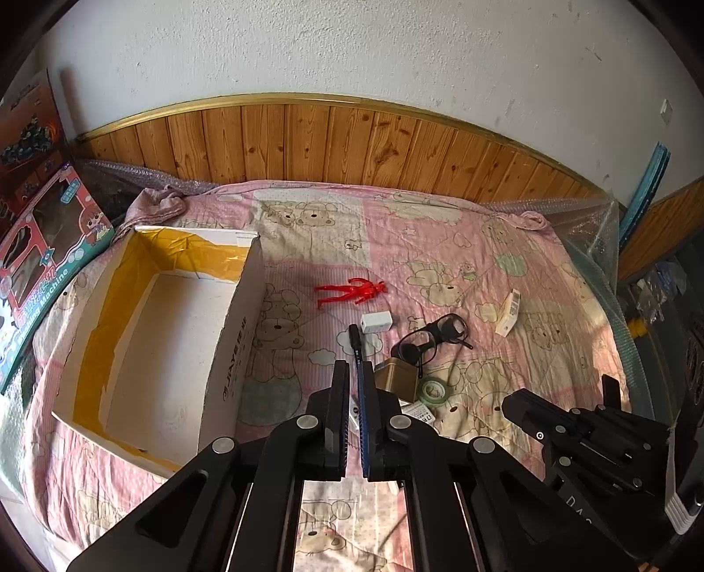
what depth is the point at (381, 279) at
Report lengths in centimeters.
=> 48.0cm
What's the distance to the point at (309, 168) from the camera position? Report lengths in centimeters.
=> 56.5cm
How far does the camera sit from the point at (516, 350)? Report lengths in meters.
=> 0.430m
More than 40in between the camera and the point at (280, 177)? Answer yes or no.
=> No
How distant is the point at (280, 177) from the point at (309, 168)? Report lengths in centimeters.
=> 7.3cm
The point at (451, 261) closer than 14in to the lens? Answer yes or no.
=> No
